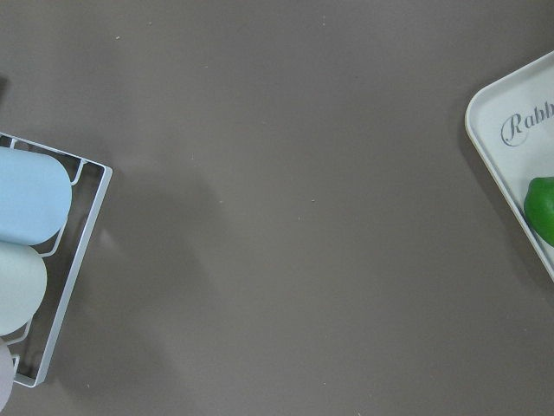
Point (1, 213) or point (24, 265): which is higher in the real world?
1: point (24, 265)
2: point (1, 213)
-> 2
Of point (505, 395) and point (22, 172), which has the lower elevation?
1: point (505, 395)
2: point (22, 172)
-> 1
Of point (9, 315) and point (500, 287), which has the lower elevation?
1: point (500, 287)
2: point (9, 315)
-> 1
